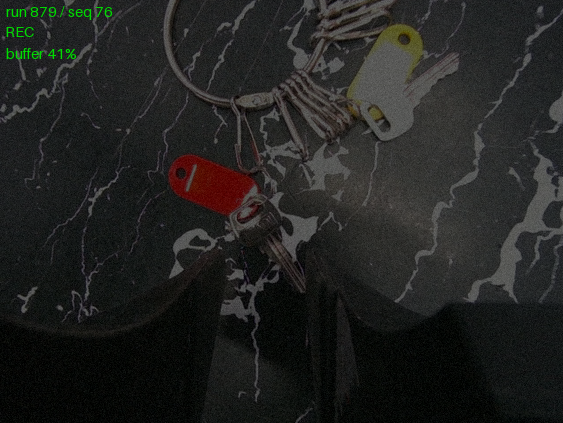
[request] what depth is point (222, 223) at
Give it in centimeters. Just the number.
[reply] 17.6
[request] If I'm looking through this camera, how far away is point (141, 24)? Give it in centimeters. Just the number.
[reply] 18.2
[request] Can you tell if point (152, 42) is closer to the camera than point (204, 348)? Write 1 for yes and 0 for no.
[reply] 0
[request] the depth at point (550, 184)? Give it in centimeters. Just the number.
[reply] 15.9
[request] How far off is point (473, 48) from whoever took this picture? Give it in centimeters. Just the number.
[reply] 16.4
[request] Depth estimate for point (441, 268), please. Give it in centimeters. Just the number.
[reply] 16.3
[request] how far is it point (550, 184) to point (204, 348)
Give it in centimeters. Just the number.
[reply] 16.6
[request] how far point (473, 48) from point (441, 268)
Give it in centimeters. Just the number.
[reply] 10.5
